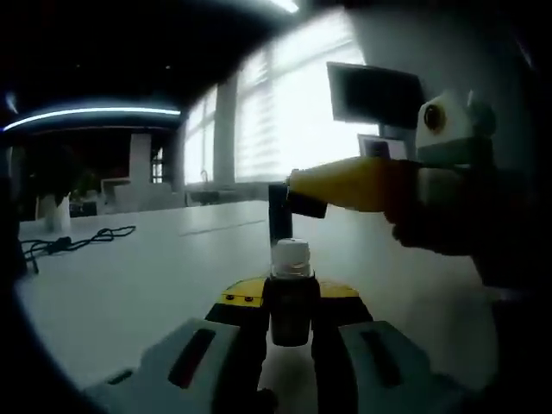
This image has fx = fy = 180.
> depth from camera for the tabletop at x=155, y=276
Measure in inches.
Roughly 7.9 inches.
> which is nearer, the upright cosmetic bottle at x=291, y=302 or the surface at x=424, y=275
The upright cosmetic bottle at x=291, y=302 is in front.
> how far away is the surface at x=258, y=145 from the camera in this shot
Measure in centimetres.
Roughly 194.8 centimetres.
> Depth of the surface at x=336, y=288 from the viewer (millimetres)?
Its depth is about 92 millimetres.
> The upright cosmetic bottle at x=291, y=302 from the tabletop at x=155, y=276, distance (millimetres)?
About 223 millimetres, straight-line.
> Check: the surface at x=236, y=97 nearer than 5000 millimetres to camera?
Yes.
